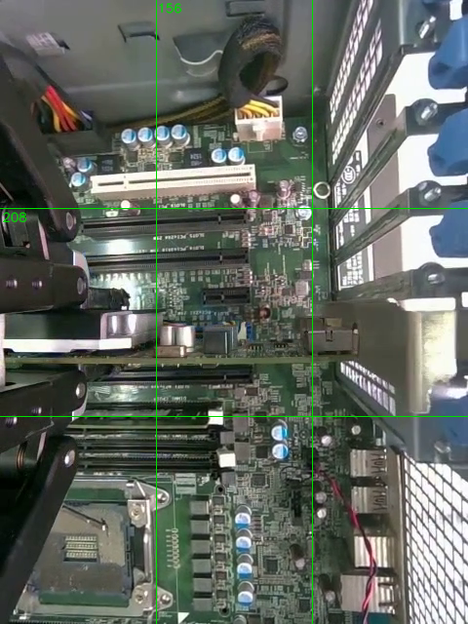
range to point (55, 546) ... 8.4 inches
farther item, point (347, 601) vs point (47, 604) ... point (47, 604)
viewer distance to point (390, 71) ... 4.1 inches
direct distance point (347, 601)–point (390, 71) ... 8.2 inches
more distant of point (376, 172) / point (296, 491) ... point (296, 491)
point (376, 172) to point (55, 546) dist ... 9.7 inches
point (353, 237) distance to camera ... 6.2 inches
